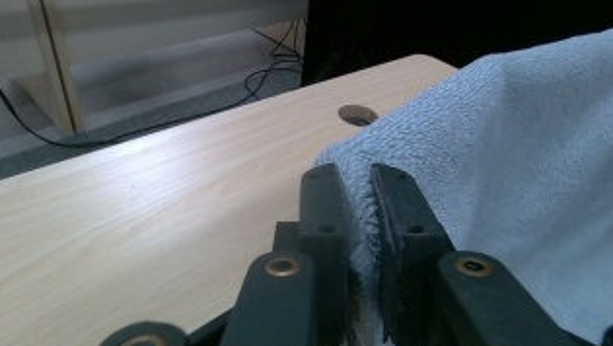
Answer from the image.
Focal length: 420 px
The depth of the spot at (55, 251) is 30.2 cm.
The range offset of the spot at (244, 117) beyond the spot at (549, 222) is 20.9 cm.
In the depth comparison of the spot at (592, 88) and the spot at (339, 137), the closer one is the spot at (592, 88).
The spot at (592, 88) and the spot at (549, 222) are 8.4 cm apart.
